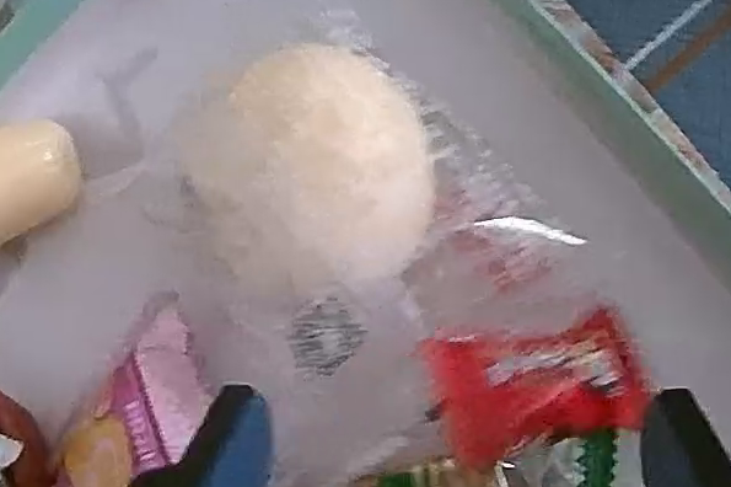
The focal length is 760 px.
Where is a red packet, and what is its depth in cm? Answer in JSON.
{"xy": [506, 390], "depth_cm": 13.8}
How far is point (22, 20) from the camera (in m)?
0.189
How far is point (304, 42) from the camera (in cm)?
19.4
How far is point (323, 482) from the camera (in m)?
0.150
